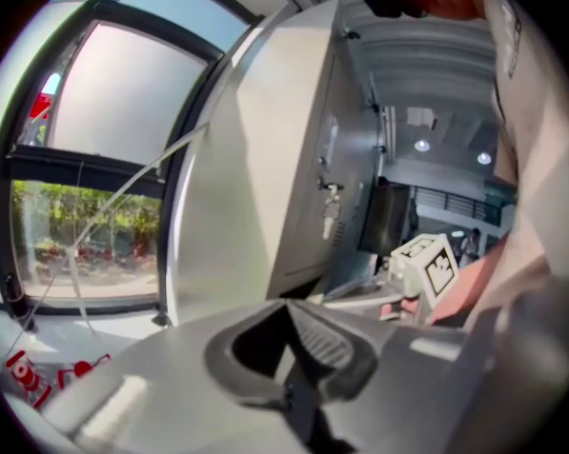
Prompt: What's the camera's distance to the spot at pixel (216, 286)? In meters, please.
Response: Maybe 0.236 m.

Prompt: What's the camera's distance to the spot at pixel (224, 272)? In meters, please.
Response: Maybe 0.222 m.

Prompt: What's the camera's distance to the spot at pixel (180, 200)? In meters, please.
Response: Maybe 0.482 m.

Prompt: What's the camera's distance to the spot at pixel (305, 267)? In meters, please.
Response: Maybe 0.235 m.

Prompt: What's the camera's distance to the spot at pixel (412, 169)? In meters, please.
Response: Maybe 4.367 m.

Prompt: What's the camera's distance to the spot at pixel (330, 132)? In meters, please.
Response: Maybe 0.199 m.

